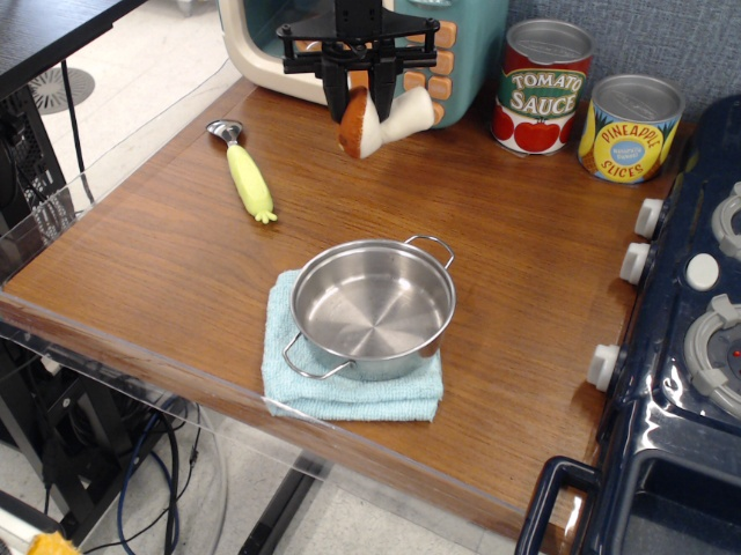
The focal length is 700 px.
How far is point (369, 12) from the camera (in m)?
0.428
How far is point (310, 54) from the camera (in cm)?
45.9
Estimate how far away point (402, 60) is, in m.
0.461
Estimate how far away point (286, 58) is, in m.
0.456
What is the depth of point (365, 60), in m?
0.459
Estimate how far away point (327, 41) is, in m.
0.441
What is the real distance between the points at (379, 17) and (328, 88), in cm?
5.7
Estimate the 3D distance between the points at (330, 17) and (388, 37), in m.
0.043
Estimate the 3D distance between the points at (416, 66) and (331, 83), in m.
0.057
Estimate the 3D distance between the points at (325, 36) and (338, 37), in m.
0.008
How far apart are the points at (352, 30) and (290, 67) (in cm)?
5.0
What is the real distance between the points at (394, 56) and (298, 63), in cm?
6.2
